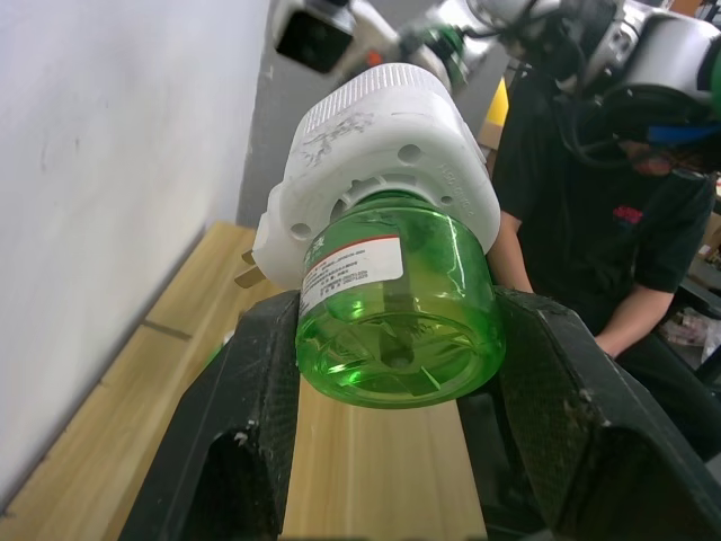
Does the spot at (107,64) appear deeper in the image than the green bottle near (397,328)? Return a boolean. true
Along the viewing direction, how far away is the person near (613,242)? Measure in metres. 0.853 metres
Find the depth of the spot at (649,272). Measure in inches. 33.9 inches
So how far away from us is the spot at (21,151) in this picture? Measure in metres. 0.209 metres
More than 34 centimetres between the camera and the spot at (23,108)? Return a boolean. false
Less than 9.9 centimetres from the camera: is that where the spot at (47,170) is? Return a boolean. false
